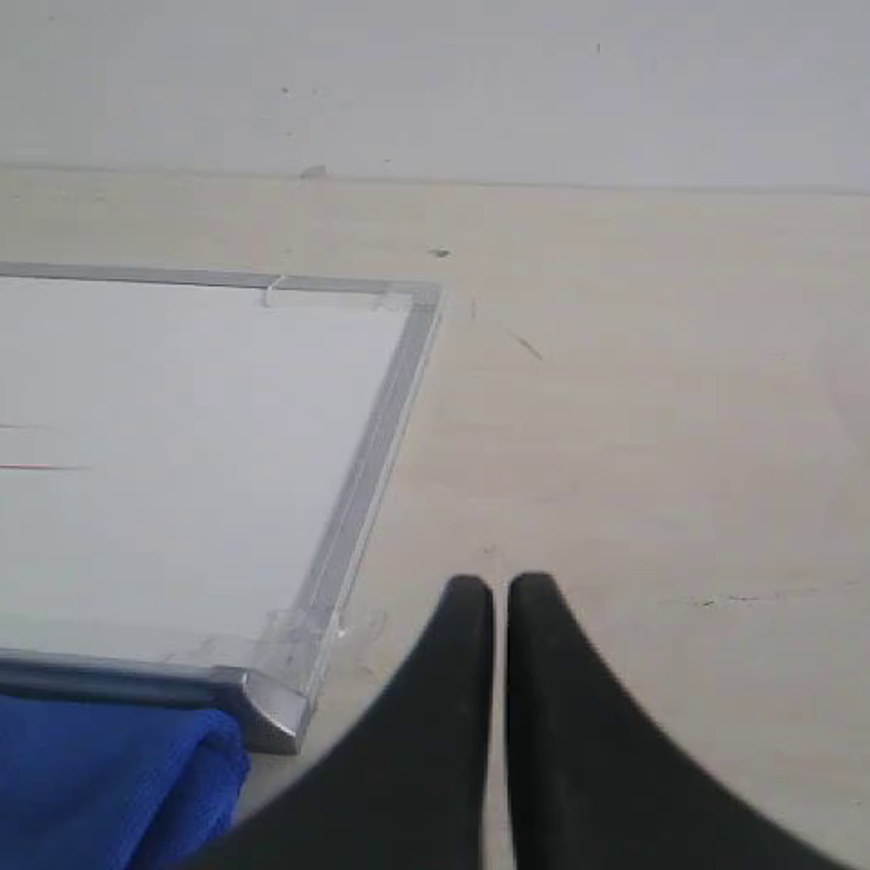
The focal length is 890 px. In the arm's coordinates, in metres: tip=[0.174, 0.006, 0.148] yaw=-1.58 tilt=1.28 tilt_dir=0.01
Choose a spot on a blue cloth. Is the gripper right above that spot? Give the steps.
Blue cloth: pixel (69, 789)
Where the gripper would land: below the picture
Gap right in the picture ≈ -0.123 m
Gap up in the picture ≈ 0.056 m
Picture right, in the arm's axes = (cos(yaw), sin(yaw)) = (cos(-1.58), sin(-1.58)) = (-0.009, -1.000)
Picture up, in the arm's axes = (-sin(yaw), cos(yaw)) = (1.000, -0.009)
Move = gap right · picture right + gap up · picture up = -0.123 · (-0.009, -1.000) + 0.056 · (1.000, -0.009) = (0.057, 0.122) m
Goal = tip + move = (0.174, 0.006) + (0.057, 0.122) = (0.231, 0.128) m
Length of the move = √(0.057² + 0.122²) = 0.135 m
Lined up (within 0.02 m)? 0.135 ≥ 0.02, so no
